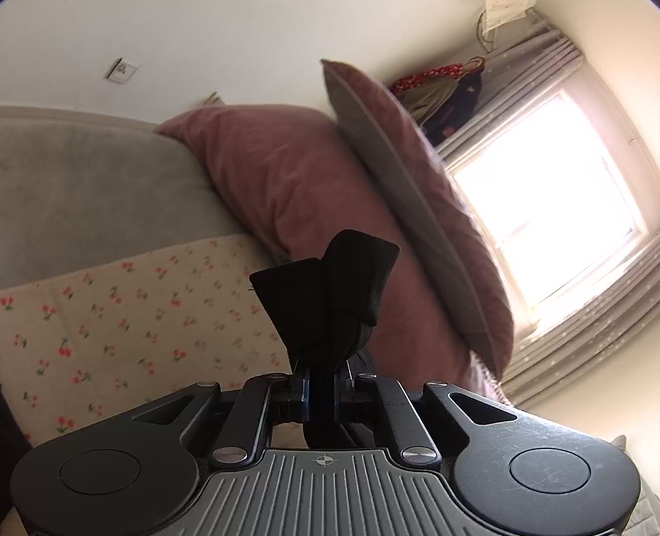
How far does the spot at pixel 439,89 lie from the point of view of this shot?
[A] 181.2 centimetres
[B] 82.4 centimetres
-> A
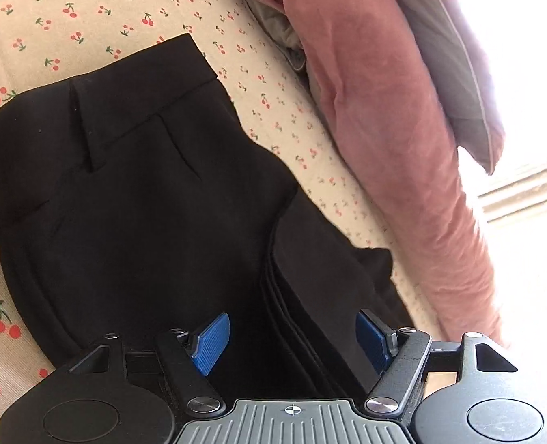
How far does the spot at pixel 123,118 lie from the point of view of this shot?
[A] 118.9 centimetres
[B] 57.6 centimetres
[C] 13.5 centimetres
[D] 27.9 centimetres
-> C
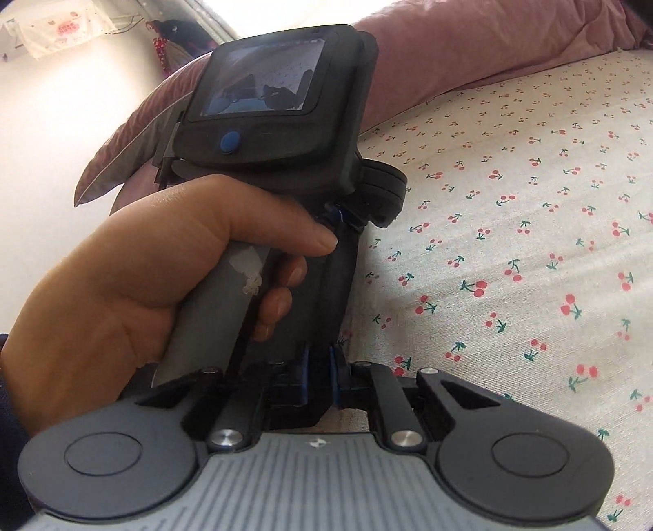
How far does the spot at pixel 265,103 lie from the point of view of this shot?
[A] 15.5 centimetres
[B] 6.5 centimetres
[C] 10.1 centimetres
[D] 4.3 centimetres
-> C
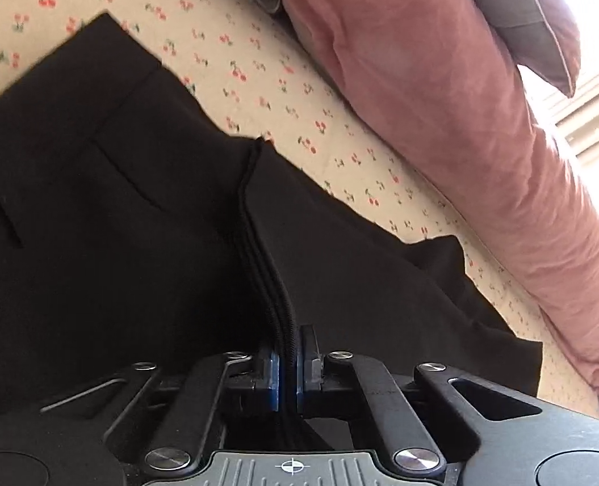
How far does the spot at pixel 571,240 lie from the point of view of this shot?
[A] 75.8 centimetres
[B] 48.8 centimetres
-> B
